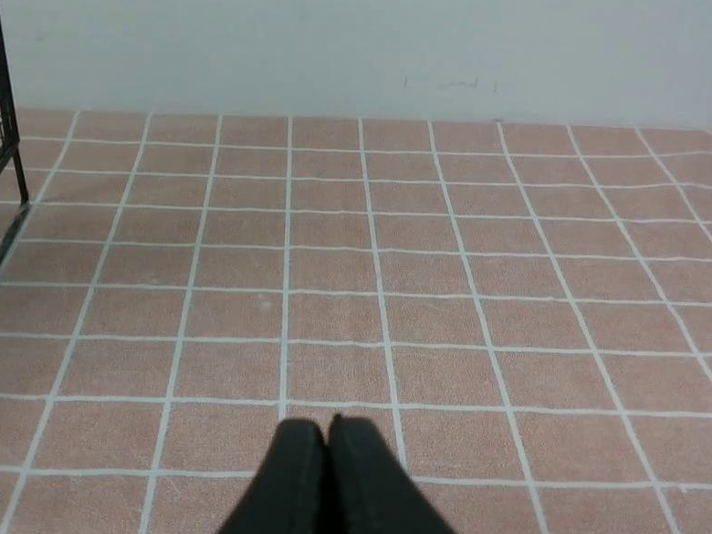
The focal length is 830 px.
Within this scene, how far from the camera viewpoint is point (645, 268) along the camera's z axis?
454mm

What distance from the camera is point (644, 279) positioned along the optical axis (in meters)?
0.45

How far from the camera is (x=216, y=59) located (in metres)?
0.56

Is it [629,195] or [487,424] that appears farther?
[629,195]

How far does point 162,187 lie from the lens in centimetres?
49.7

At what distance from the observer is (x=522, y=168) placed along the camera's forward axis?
0.54 m

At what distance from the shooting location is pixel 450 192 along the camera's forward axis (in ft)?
1.68

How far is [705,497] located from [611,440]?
0.129 ft

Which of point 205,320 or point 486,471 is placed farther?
point 205,320

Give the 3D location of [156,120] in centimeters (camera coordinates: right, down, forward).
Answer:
(-13.9, -10.2, 57.0)

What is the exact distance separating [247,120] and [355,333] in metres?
0.24

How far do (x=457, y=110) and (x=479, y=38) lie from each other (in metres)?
0.05

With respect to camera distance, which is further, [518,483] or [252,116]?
[252,116]

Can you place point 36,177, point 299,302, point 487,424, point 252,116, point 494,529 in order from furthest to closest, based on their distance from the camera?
point 252,116, point 36,177, point 299,302, point 487,424, point 494,529

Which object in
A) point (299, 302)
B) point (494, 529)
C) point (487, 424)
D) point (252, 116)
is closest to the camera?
point (494, 529)

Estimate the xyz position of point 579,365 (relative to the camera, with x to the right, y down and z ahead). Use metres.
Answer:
(0.101, 0.045, 0.387)

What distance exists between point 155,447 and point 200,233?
6.22 inches

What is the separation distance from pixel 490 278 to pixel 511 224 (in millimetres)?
59

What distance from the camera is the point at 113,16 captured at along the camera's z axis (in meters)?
0.54

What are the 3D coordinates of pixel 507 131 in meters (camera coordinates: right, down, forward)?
(0.104, -0.094, 0.583)

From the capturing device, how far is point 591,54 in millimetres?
571

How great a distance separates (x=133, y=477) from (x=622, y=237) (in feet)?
0.99

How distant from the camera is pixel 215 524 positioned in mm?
302
